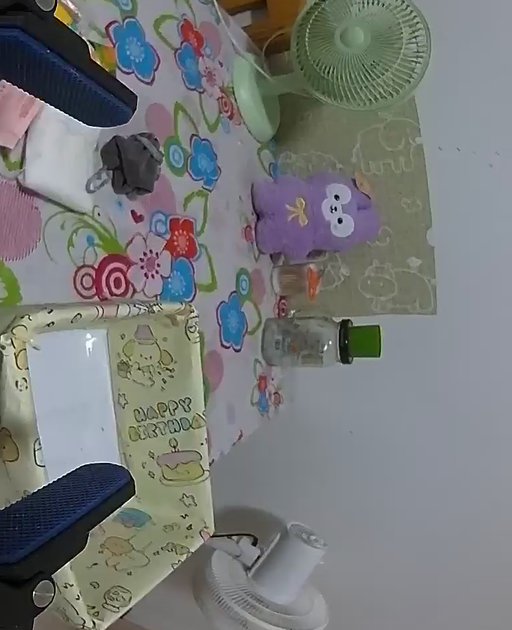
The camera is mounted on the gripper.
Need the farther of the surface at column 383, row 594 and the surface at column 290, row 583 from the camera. the surface at column 383, row 594
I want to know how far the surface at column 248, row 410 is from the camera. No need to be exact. around 61 cm
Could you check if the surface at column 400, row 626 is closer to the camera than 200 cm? yes
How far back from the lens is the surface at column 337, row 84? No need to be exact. around 51 cm
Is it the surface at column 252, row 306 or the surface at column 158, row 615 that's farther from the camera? the surface at column 158, row 615
